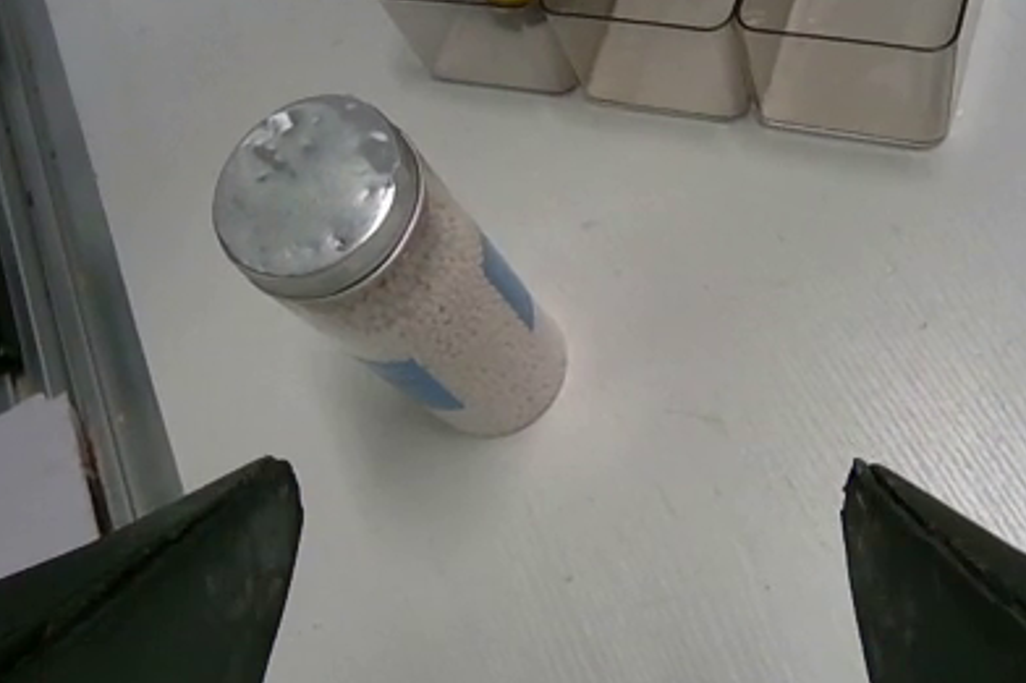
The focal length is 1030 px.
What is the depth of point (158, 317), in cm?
46.4
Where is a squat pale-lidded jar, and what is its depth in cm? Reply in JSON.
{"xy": [336, 221], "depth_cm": 27.1}
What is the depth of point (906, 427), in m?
0.364
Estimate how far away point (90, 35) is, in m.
0.541
